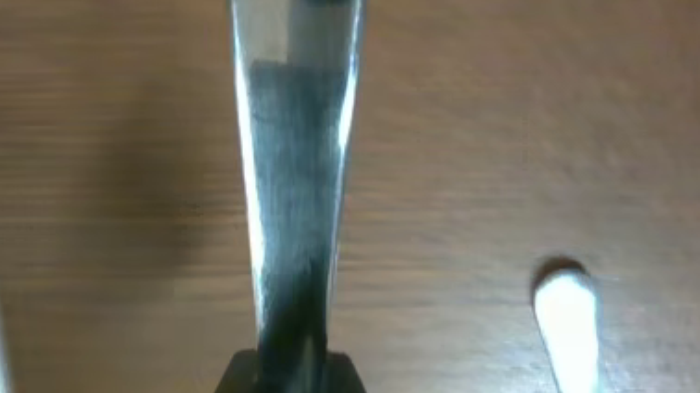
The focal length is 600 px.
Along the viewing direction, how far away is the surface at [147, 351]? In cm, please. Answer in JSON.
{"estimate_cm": 19.8}
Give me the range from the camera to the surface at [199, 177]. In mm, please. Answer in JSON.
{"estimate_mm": 184}
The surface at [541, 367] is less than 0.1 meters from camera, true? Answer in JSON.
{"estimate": false}
